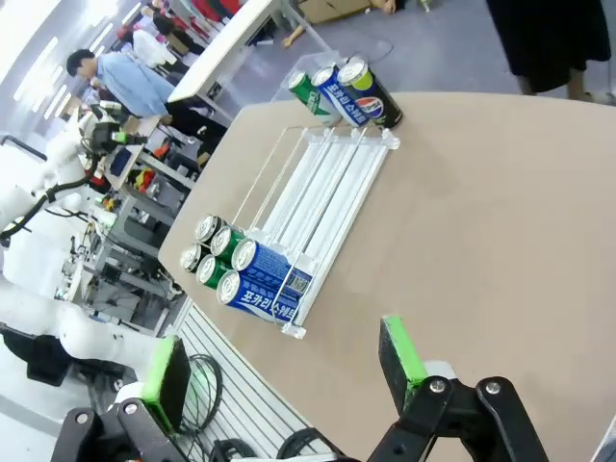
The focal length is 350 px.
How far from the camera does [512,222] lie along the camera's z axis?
1.319 ft

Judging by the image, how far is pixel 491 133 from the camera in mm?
473

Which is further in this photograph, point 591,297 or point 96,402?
point 96,402

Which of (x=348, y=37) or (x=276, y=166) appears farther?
(x=348, y=37)

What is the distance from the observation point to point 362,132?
0.666m

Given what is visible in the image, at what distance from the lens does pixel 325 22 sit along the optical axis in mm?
3221

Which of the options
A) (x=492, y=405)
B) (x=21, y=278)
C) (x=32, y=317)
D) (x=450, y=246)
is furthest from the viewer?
(x=21, y=278)

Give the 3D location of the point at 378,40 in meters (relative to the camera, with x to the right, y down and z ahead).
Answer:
(0.543, -1.584, 2.420)

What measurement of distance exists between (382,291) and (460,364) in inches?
6.26

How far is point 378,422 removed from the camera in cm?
40.8

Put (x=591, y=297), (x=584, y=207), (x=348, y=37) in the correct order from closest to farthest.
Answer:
(x=591, y=297)
(x=584, y=207)
(x=348, y=37)

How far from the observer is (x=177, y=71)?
3.782 meters

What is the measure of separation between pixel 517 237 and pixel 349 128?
0.427 m

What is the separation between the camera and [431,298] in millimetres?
438

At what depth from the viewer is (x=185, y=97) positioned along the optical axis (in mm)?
1848

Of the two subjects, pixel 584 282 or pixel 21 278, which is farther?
pixel 21 278

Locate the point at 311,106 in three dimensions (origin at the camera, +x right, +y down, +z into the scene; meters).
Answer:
(0.003, -0.286, 0.705)

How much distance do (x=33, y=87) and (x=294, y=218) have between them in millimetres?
5029

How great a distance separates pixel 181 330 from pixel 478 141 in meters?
1.009

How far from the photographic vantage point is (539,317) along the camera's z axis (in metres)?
0.335

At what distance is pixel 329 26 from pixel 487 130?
3.329 m

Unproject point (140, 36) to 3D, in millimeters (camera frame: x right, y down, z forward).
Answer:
(-2046, -2474, 3355)

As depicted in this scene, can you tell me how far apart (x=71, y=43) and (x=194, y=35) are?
1.807 metres
